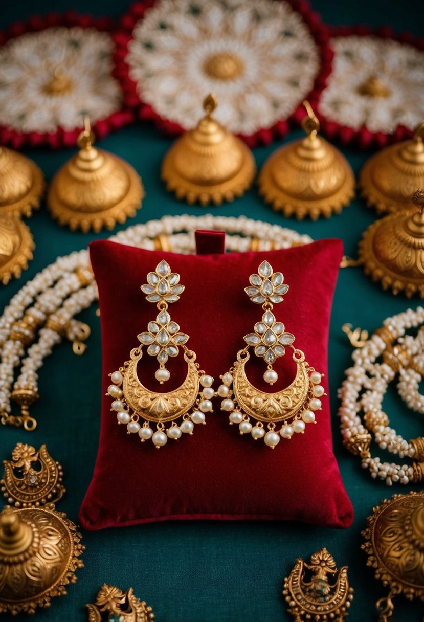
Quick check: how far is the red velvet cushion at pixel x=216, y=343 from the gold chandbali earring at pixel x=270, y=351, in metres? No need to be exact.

approximately 0.02 m

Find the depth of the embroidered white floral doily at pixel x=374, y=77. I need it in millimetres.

approximately 558 mm

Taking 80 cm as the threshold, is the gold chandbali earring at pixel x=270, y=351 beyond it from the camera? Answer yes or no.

no

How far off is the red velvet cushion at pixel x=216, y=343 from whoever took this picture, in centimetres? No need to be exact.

approximately 43 cm

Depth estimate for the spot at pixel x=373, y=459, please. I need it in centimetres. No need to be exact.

approximately 44 cm

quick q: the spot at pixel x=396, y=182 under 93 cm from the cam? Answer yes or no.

yes

